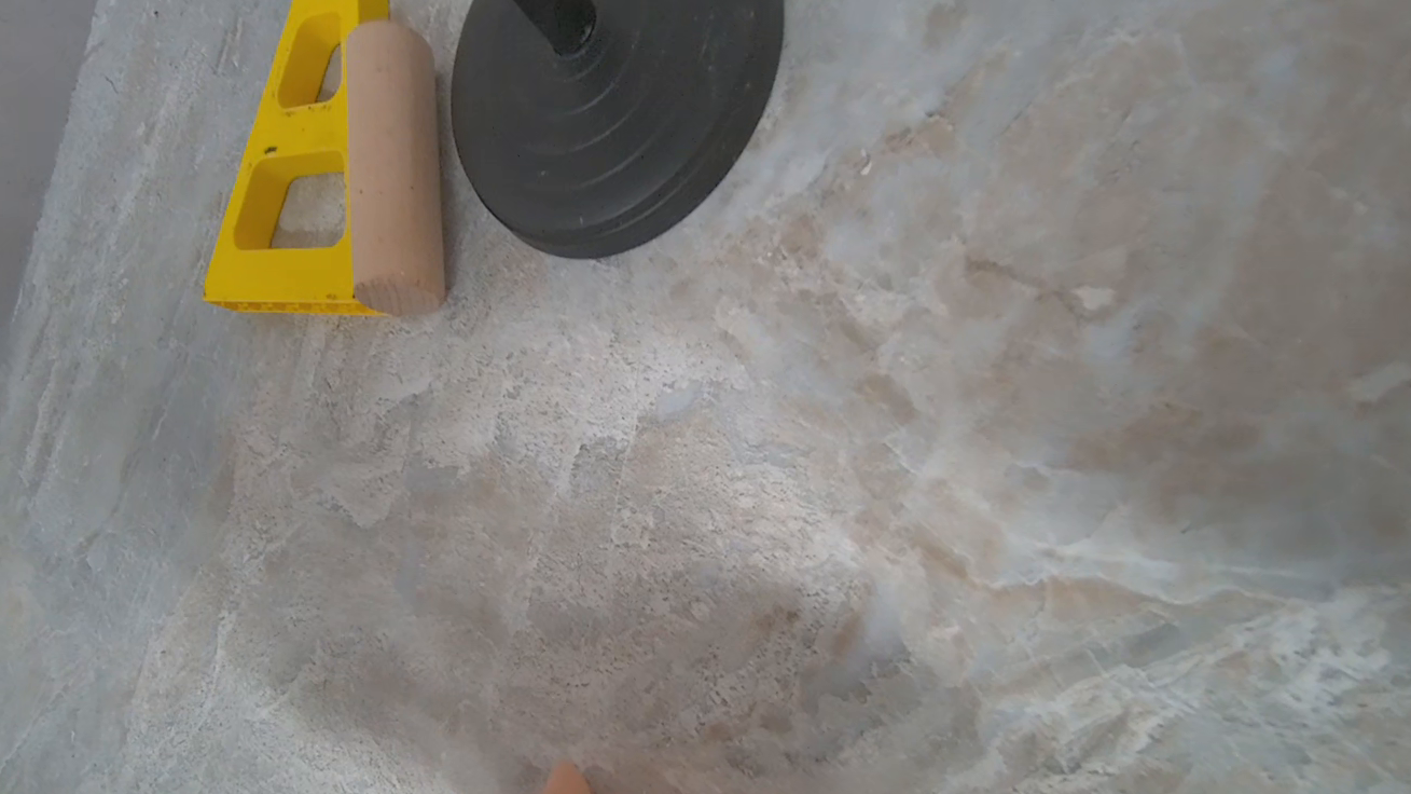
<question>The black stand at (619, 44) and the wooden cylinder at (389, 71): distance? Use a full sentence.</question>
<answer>The Euclidean distance from the black stand at (619, 44) to the wooden cylinder at (389, 71) measures 9.2 cm.</answer>
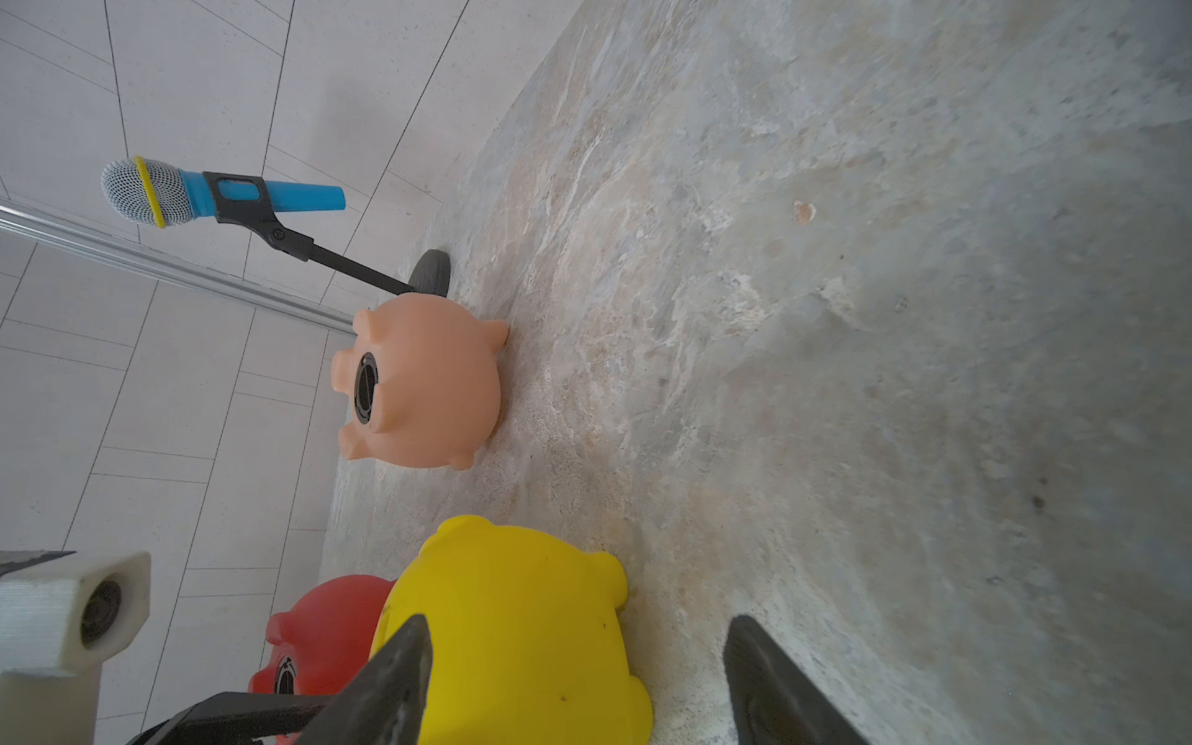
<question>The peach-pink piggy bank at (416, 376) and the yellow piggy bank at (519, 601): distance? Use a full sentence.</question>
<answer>The Euclidean distance from the peach-pink piggy bank at (416, 376) to the yellow piggy bank at (519, 601) measures 15.2 cm.</answer>
